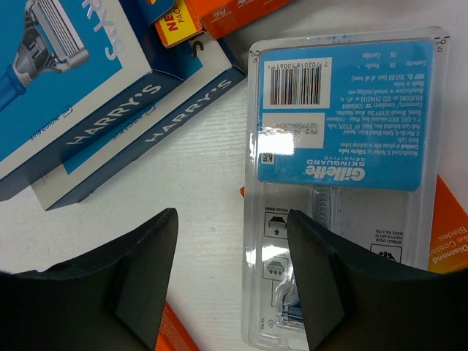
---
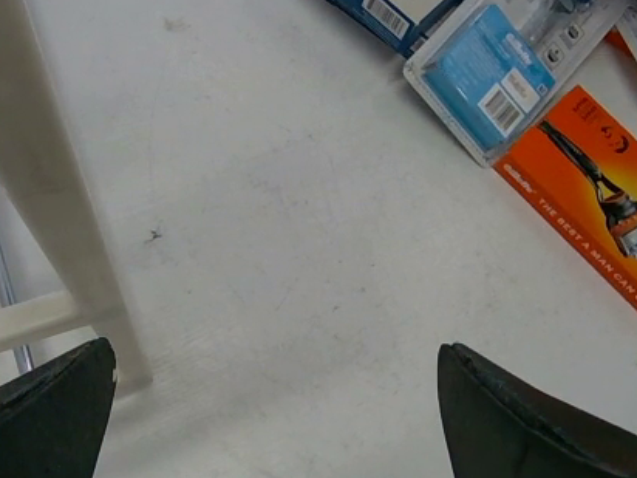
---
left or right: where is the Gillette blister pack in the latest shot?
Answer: right
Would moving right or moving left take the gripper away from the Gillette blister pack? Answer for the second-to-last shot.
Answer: left
